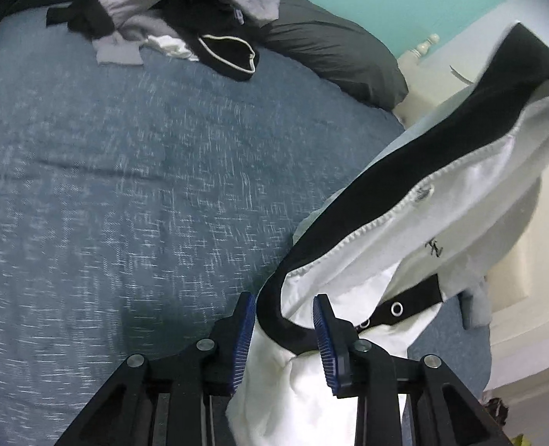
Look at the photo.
Q1. How far away does the spot at pixel (370, 345) sit from the point where this was shot?
A1. 7.3 centimeters.

Q2. Work out whether the spot at pixel (177, 289) or the spot at pixel (274, 222) is the more distant one.
A2. The spot at pixel (274, 222).

Q3. Any idea how far the spot at pixel (177, 289) is from the spot at pixel (235, 88)?
A3. 36.8 centimeters.

Q4. Tell me if the spot at pixel (341, 80) is beyond 200 centimeters from the camera.
A4. No.

Q5. What depth would a depth sensor at the camera report for the spot at pixel (306, 58)?
A5. 66.8 centimeters.

Q6. What's the distance to the spot at pixel (105, 196) from the camera position?
A6. 17.3 centimeters.

Q7. How far is the spot at pixel (235, 88) from me, looking through this camera?
A7. 39.1 centimeters.

